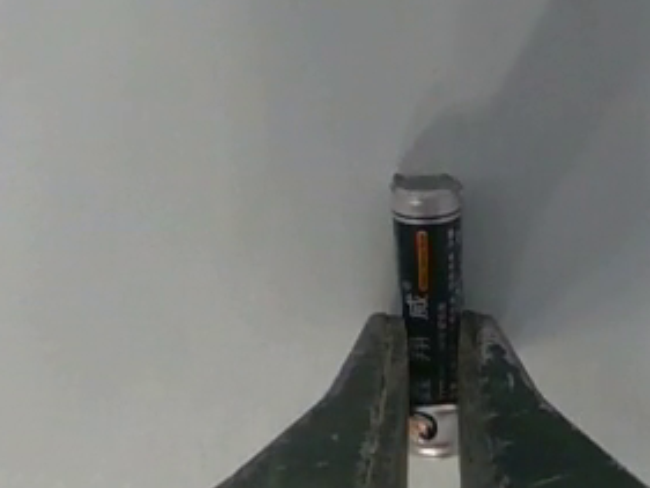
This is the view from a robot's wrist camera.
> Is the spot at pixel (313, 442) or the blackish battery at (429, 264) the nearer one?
The spot at pixel (313, 442) is closer.
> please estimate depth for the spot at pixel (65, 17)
About 14.7 cm.
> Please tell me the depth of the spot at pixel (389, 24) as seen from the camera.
Around 13.5 cm.
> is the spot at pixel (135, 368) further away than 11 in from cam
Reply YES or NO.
NO
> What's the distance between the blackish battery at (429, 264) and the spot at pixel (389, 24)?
About 3.4 cm.
